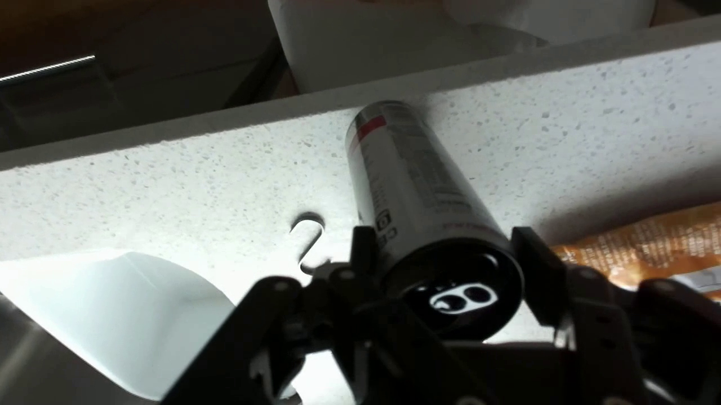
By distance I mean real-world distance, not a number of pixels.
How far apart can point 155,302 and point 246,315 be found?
28.81 inches

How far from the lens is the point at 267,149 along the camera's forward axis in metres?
0.300

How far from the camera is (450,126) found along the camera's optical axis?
27.5 centimetres

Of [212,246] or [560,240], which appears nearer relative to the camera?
[560,240]

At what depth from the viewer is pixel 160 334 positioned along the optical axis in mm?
733

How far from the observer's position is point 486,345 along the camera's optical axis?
95mm

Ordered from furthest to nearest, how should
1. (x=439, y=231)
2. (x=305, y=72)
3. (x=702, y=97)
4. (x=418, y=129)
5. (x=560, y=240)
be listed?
1. (x=305, y=72)
2. (x=560, y=240)
3. (x=702, y=97)
4. (x=418, y=129)
5. (x=439, y=231)

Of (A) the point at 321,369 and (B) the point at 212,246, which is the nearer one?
(B) the point at 212,246

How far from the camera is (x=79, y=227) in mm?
372

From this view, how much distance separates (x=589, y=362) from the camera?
0.257 ft

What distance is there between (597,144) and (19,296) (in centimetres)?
65.4

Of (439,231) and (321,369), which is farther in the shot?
(321,369)

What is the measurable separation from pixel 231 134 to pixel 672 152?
300 millimetres

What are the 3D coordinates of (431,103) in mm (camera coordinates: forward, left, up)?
(266, -44, 65)

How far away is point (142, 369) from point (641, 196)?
74.3 centimetres

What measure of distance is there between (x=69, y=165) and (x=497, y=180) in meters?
0.329

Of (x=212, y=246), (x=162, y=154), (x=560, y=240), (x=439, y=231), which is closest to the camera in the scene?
(x=439, y=231)

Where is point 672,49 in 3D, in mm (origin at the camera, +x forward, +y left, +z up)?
(236, -176, 88)

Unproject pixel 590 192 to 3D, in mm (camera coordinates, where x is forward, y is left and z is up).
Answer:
(303, -166, 9)

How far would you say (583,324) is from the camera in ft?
0.303

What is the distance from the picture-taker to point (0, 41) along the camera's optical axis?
47.16 inches

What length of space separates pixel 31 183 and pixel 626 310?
415mm

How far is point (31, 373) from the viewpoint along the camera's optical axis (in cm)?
85.6
